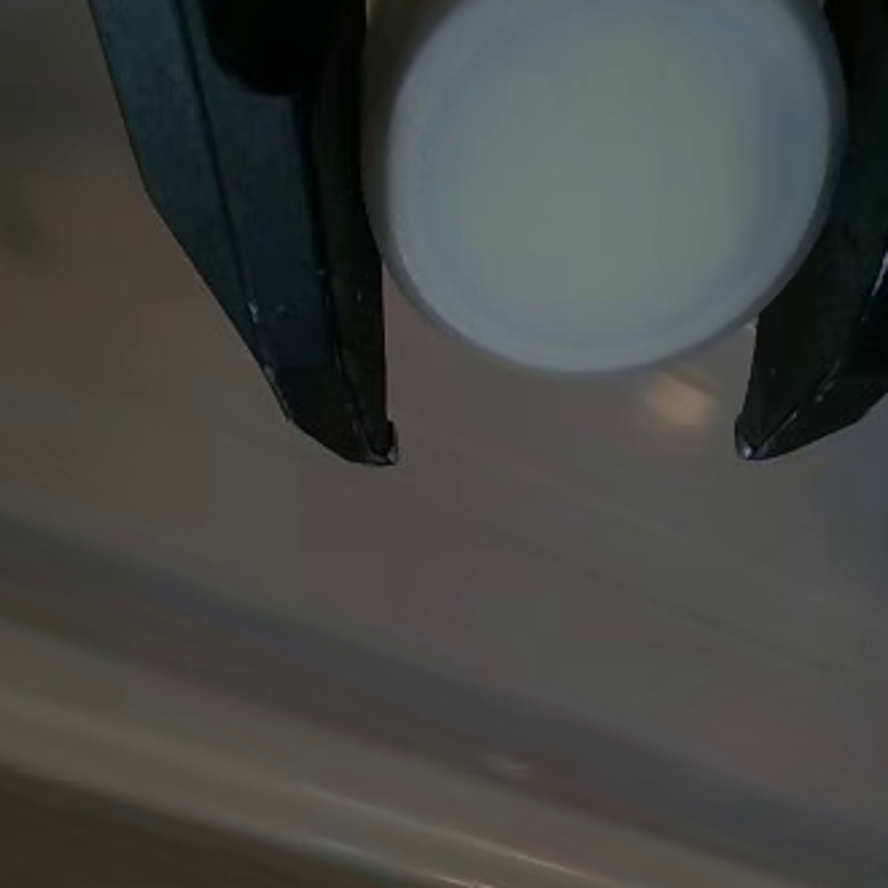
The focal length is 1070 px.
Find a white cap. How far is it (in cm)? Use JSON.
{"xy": [606, 135], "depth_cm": 7.4}
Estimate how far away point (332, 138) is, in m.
0.071
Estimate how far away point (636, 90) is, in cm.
7.2
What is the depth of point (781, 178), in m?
0.076
